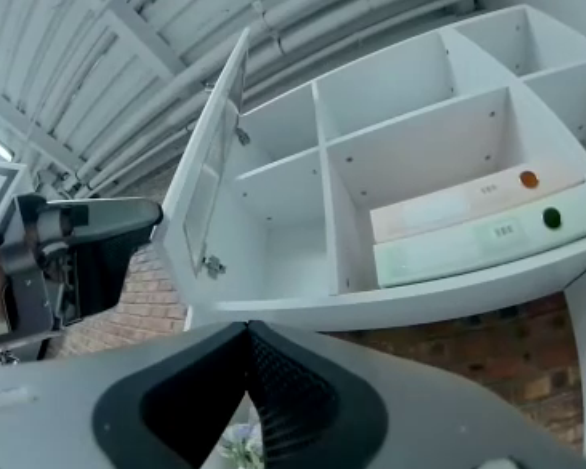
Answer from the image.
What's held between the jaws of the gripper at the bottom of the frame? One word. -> nothing
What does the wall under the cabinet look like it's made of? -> brick
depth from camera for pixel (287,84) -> 125.7 cm.
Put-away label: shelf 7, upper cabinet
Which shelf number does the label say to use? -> shelf 7
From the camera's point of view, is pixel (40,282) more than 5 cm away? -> Yes.
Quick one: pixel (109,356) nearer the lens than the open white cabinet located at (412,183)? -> Yes.
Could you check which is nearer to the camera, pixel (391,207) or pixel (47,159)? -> Pixel (391,207).
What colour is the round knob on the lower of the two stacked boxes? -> dark green
